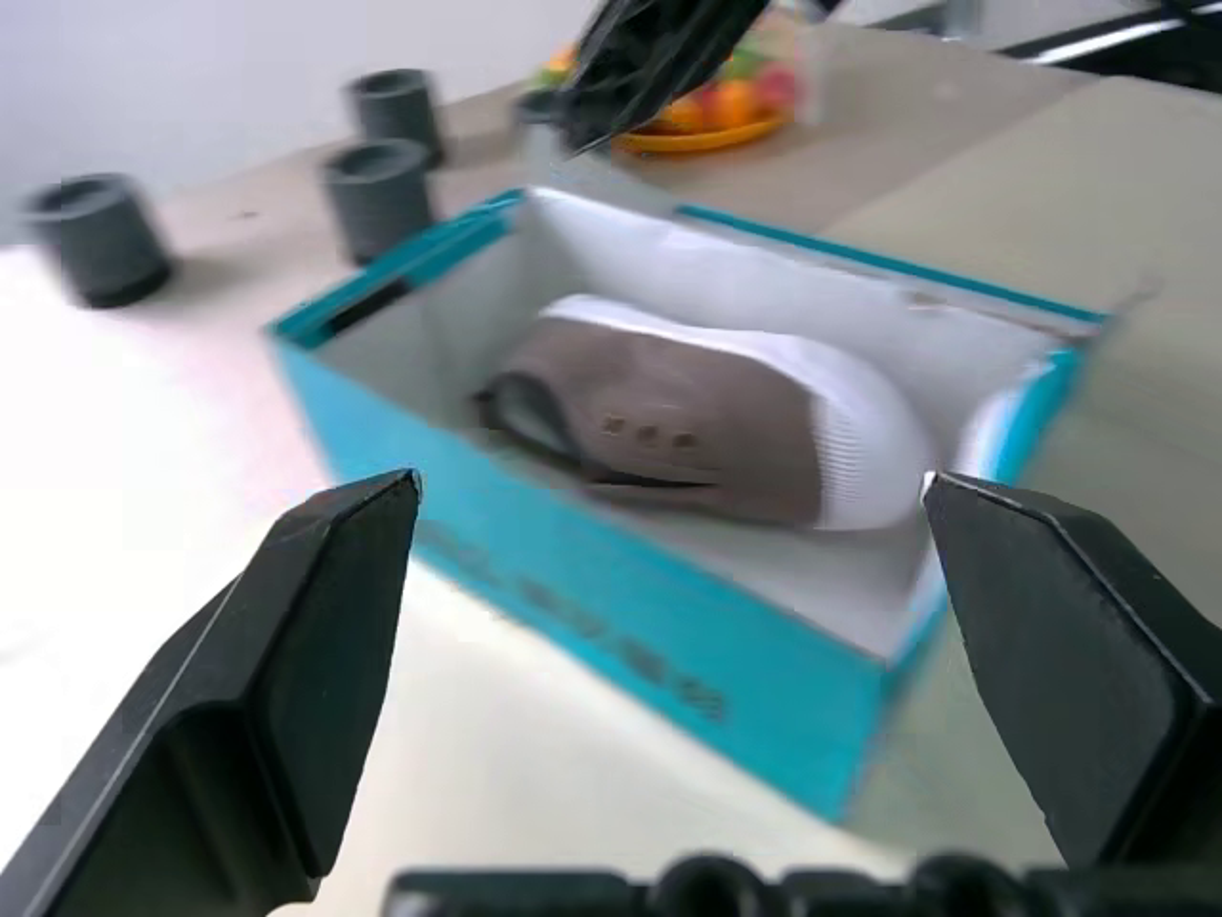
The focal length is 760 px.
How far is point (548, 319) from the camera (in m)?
0.29
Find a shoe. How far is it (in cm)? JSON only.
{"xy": [739, 425], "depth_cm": 24.1}
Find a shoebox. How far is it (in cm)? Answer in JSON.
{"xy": [770, 639], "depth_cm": 16.1}
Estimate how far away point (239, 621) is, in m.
0.06
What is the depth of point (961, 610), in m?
0.09
